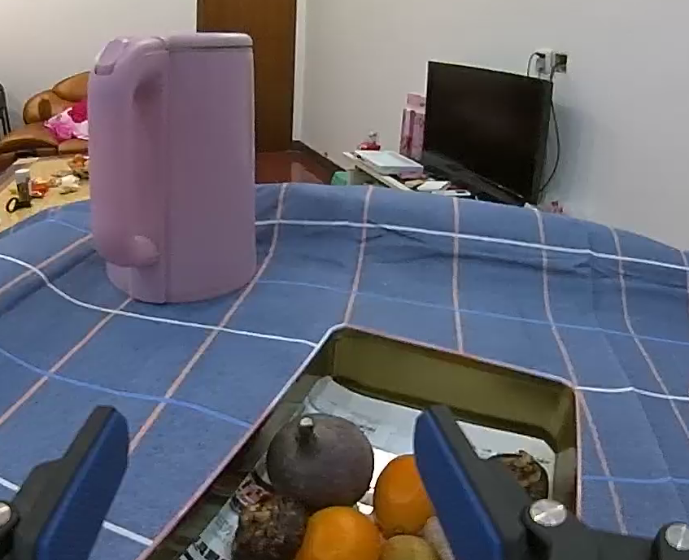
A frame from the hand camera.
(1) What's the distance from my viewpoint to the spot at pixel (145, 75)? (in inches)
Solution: That's 11.5 inches.
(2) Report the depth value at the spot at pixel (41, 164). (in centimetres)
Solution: Maybe 210.3 centimetres.
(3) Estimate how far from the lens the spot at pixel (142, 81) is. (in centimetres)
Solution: Maybe 29.9 centimetres.
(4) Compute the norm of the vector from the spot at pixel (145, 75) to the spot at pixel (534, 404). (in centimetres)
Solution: Approximately 31.9 centimetres.
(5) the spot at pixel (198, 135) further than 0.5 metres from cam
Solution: No.
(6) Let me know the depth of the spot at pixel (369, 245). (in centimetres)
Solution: Looks like 47.4 centimetres.
